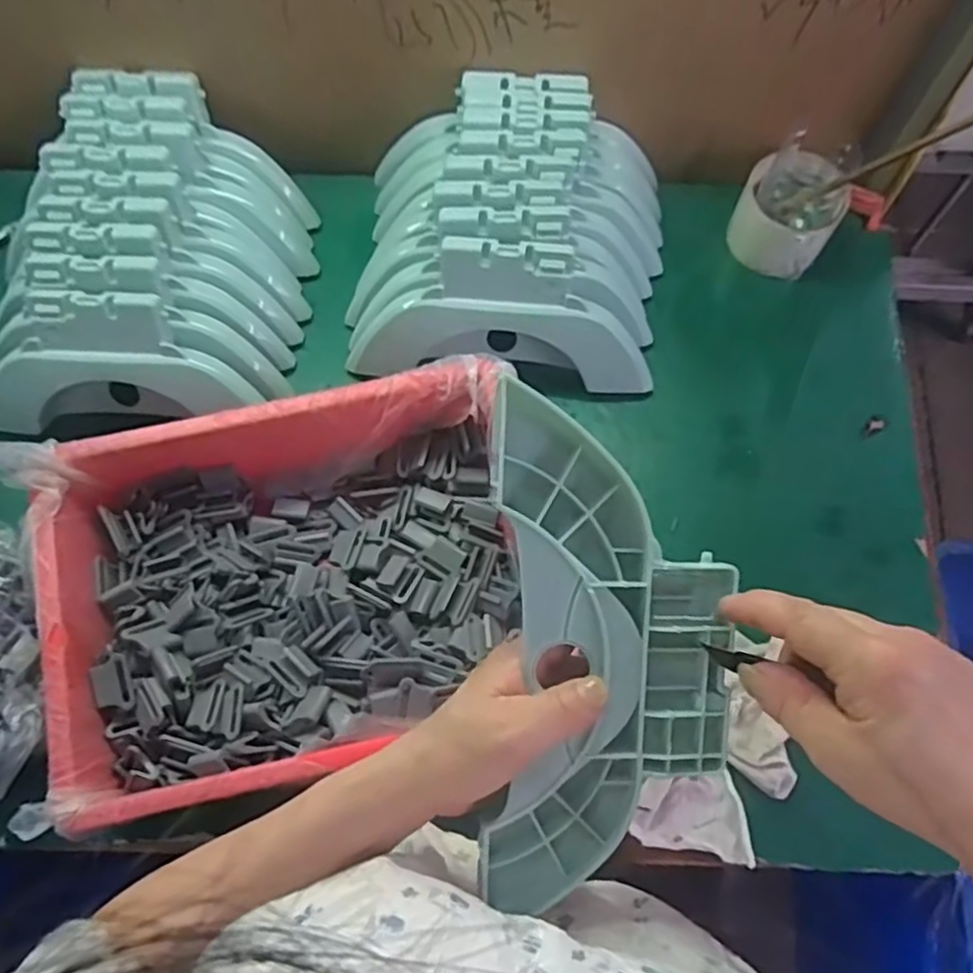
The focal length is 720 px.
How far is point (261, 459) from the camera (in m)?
0.483
